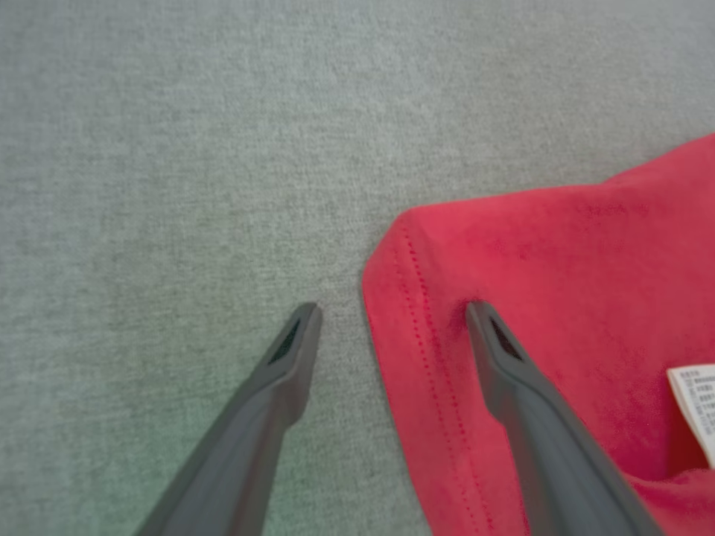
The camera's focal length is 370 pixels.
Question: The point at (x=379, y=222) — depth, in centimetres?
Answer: about 11.6 cm

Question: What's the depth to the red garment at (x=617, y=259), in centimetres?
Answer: about 12.4 cm

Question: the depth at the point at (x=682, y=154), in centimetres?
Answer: about 14.6 cm

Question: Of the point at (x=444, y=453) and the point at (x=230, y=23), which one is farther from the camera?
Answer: the point at (x=230, y=23)

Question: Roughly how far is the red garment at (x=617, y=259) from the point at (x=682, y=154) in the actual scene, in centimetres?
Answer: about 7.2 cm

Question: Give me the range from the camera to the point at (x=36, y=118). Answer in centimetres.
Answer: about 11.2 cm

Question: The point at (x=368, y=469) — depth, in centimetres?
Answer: about 9.6 cm

